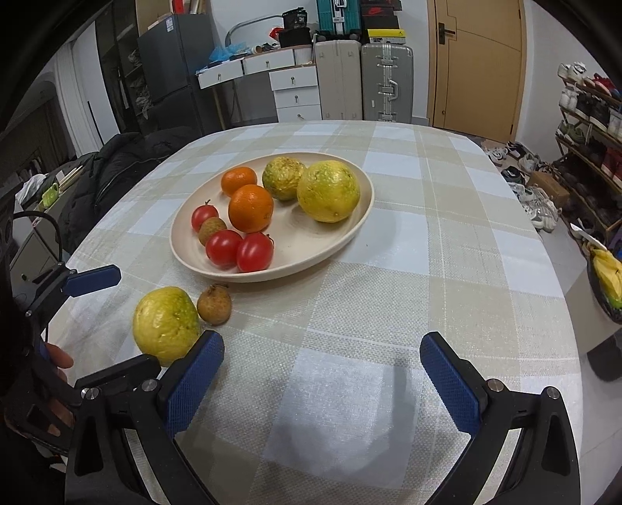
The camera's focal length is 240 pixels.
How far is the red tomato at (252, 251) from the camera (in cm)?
18.0
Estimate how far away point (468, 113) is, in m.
1.549
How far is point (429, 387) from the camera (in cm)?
11.8
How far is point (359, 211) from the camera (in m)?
0.204
